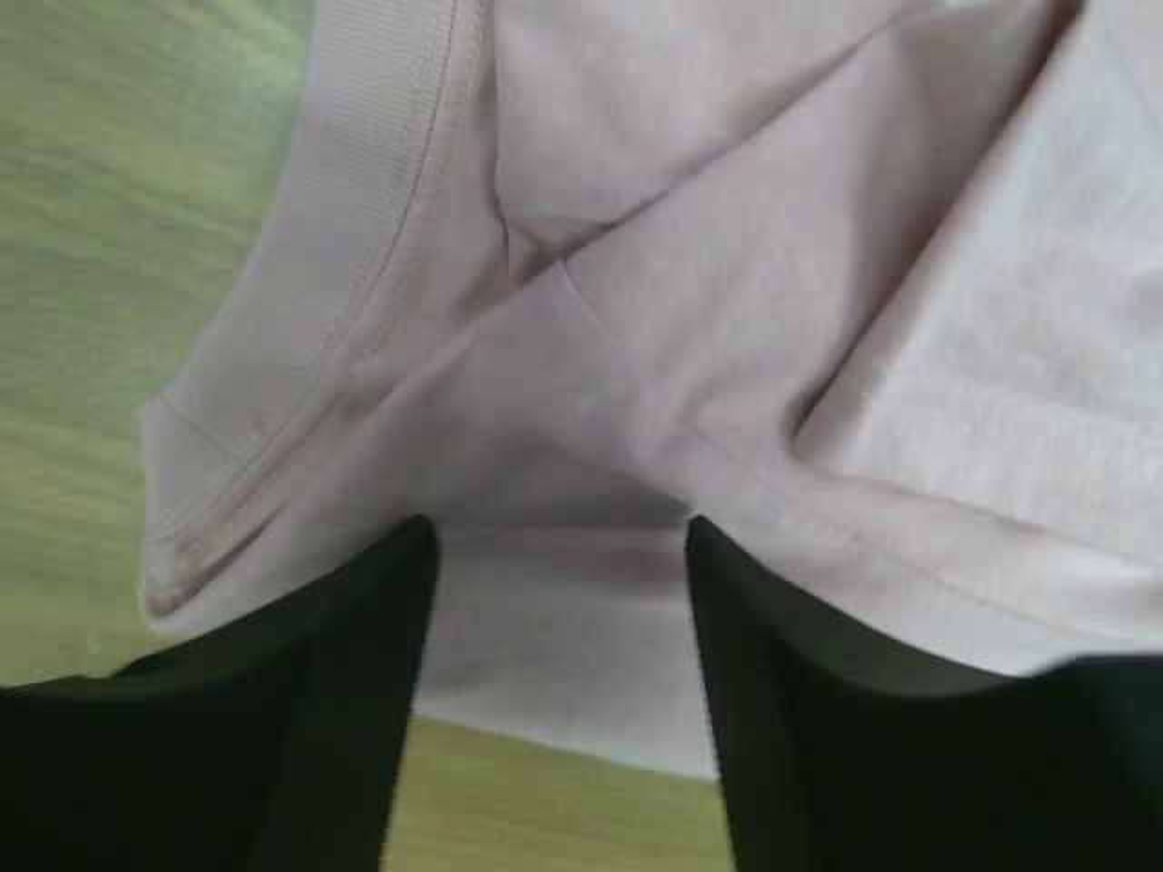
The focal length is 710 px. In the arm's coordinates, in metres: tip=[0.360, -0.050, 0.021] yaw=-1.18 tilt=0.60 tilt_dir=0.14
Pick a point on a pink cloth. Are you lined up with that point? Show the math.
Pink cloth: pixel (796, 271)
Going straight down, the gripper lands at: (558, 522)
Offset right in the image: about 0.047 m
Offset up in the image: about 0.051 m
Image right, in the arm's axes = (cos(yaw), sin(yaw)) = (cos(-1.18), sin(-1.18)) = (0.381, -0.925)
Image up, in the arm's axes = (-sin(yaw), cos(yaw)) = (0.925, 0.381)
Move = offset right * image right + offset up * image up = 0.047 * (0.381, -0.925) + 0.051 * (0.925, 0.381) = (0.065, -0.024) m
Target = tip + move = (0.360, -0.050) + (0.065, -0.024) = (0.425, -0.074) m
Distance to move = sqrt(0.065^2 + (-0.024)^2) = 0.069 m
Lined up (within 0.02 m)? 0.069 >= 0.02, so no
